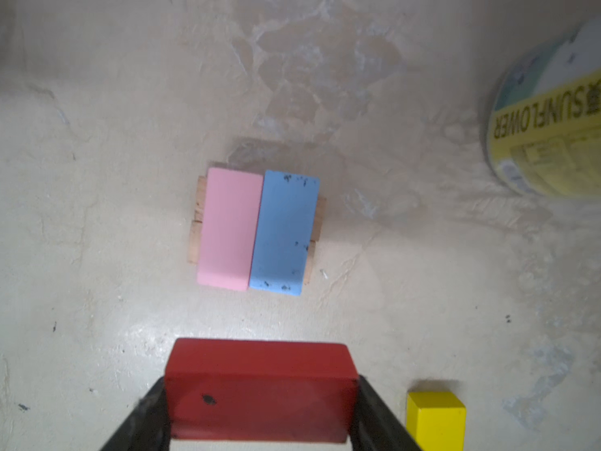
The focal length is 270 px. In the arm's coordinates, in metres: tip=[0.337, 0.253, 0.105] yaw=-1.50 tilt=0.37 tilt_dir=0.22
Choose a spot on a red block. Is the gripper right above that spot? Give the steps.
Red block: pixel (260, 391)
Going straight down, the gripper lands at: (257, 396)
Error right in the image ≈ 0.001 m
Error up in the image ≈ 0.007 m
Image right, in the arm's axes = (cos(yaw), sin(yaw)) = (cos(-1.50), sin(-1.50)) = (0.071, -0.997)
Image up, in the arm's axes = (-sin(yaw), cos(yaw)) = (0.997, 0.071)
Move = error right * image right + error up * image up = 0.001 * (0.071, -0.997) + 0.007 * (0.997, 0.071) = (0.007, -0.001) m
Goal = tip + move = (0.337, 0.253) + (0.007, -0.001) = (0.344, 0.252) m
Length of the move = sqrt(0.007^2 + (-0.001)^2) = 0.007 m
Lined up (within 0.02 m)? 0.007 < 0.02, so yes
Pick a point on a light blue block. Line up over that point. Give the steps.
Light blue block: pixel (284, 231)
Going straight down, the gripper lands at: (257, 396)
Error right in the image ≈ 0.011 m
Error up in the image ≈ 0.048 m
Image right, in the arm's axes = (cos(yaw), sin(yaw)) = (cos(-1.50), sin(-1.50)) = (0.071, -0.997)
Image up, in the arm's axes = (-sin(yaw), cos(yaw)) = (0.997, 0.071)
Move = error right * image right + error up * image up = 0.011 * (0.071, -0.997) + 0.048 * (0.997, 0.071) = (0.049, -0.008) m
Goal = tip + move = (0.337, 0.253) + (0.049, -0.008) = (0.386, 0.245) m
Length of the move = sqrt(0.049^2 + (-0.008)^2) = 0.050 m
Lined up already (within 0.02 m)? 0.050 >= 0.02, so no
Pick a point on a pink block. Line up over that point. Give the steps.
Pink block: pixel (229, 227)
Going straight down, the gripper lands at: (257, 396)
Error right in the image ≈ -0.017 m
Error up in the image ≈ 0.050 m
Image right, in the arm's axes = (cos(yaw), sin(yaw)) = (cos(-1.50), sin(-1.50)) = (0.071, -0.997)
Image up, in the arm's axes = (-sin(yaw), cos(yaw)) = (0.997, 0.071)
Move = error right * image right + error up * image up = -0.017 * (0.071, -0.997) + 0.050 * (0.997, 0.071) = (0.049, 0.020) m
Goal = tip + move = (0.337, 0.253) + (0.049, 0.020) = (0.386, 0.273) m
Length of the move = sqrt(0.049^2 + 0.020^2) = 0.053 m
Lined up already (within 0.02 m)? 0.053 >= 0.02, so no
